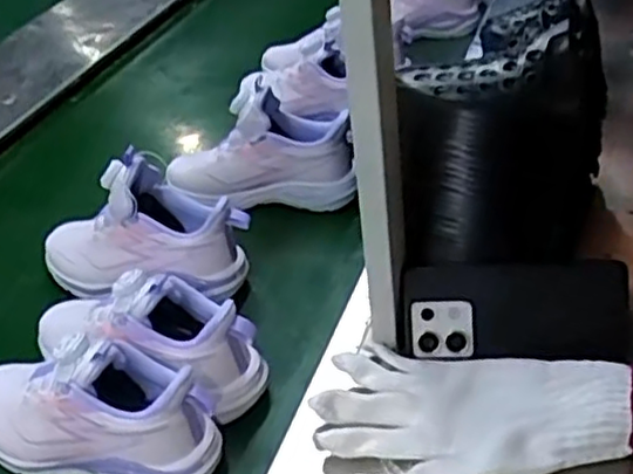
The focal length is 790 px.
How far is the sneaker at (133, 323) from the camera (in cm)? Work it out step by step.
Edge pixels: (48, 308), (265, 390)
Physical size parallel to the image plane ≈ 19.1 cm
Size in the image = √((265 - 48)² + (390 - 308)²) = 232 px
Depth = focal length · physical size / size in the image = 790 · 19.1 / 232 = 65.0 cm
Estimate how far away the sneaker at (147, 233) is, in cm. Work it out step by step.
Edge pixels: (53, 229), (247, 228)
Physical size parallel to the image plane ≈ 18.8 cm
Size in the image = √((247 - 53)² + (229 - 228)²) = 194 px
Depth = focal length · physical size / size in the image = 790 · 18.8 / 194 = 76.6 cm
